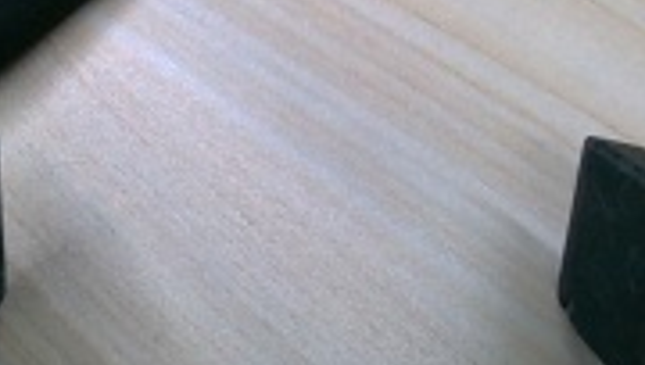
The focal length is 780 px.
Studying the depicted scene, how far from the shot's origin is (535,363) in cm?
10.9

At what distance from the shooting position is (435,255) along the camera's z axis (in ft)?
0.37

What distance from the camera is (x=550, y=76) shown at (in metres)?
0.13

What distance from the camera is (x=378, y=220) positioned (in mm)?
115

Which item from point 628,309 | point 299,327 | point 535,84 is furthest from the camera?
point 535,84

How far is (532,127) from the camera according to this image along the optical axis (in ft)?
0.41

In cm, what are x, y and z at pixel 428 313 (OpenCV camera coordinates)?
(1.4, 1.7, 11.0)

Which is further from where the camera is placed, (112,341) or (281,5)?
(281,5)

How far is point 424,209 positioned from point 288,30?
36mm

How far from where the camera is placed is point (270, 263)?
0.361 ft

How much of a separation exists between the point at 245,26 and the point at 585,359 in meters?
0.07

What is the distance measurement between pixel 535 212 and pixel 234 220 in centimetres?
4.3

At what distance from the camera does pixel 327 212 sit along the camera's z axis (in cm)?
11.4

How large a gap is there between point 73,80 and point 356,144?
0.04m

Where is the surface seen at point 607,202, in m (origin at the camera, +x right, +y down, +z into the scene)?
(0.030, 0.002, 0.089)

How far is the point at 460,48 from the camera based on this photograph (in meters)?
0.13

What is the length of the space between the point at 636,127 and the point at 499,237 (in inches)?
1.18

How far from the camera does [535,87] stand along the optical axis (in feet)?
0.42

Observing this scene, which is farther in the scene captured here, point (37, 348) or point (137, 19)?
point (137, 19)

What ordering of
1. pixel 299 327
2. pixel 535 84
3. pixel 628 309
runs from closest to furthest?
1. pixel 628 309
2. pixel 299 327
3. pixel 535 84

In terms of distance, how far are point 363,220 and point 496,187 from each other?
21 millimetres

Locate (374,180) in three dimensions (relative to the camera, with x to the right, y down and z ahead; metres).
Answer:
(0.007, 0.000, 0.118)

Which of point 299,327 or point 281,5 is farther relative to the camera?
point 281,5
